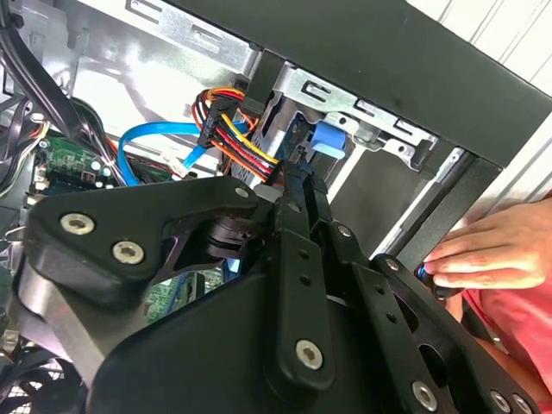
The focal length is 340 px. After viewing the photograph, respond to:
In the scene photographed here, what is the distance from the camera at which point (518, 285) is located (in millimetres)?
370

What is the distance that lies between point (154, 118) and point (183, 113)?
0.026 meters

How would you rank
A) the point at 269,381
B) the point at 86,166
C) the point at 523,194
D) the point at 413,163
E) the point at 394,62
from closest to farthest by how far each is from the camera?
the point at 269,381 < the point at 394,62 < the point at 413,163 < the point at 86,166 < the point at 523,194

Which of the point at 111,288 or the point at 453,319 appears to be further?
the point at 453,319

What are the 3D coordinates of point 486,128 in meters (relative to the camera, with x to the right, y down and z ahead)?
(0.096, -0.035, 0.154)

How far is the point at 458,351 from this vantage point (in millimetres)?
90

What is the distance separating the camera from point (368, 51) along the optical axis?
0.427ft

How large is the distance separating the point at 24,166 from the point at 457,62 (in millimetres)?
338

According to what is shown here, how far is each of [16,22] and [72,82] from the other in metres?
0.081

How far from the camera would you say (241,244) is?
0.369ft

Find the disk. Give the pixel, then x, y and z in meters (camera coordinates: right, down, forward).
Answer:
(304, 163), at (0.015, -0.021, 0.169)

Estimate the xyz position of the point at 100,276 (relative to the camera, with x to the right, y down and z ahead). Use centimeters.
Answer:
(-3.3, 1.3, 6.4)

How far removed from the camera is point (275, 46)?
4.94 inches

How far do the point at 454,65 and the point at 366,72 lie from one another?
3.7cm

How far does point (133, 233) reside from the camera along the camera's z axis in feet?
0.245

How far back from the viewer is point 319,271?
8.9cm

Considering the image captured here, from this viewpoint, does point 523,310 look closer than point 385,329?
No

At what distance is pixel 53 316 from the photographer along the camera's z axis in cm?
6.9
